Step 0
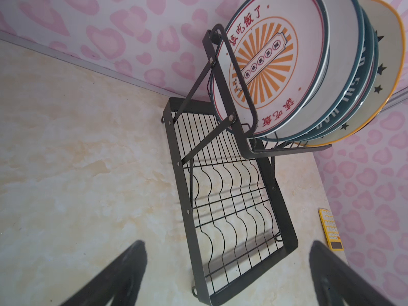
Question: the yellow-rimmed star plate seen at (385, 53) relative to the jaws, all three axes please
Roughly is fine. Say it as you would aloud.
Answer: Right: eight inches / up: four inches / forward: eight inches.

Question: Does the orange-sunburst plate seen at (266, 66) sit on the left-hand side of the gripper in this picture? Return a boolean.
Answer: False

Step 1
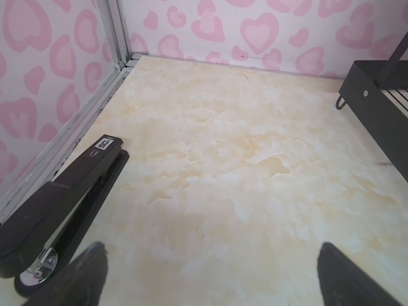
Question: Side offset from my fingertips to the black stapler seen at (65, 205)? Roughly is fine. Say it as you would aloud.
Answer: Left: five inches.

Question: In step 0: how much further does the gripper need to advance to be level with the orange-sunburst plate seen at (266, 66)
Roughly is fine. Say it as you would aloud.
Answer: Eight inches.

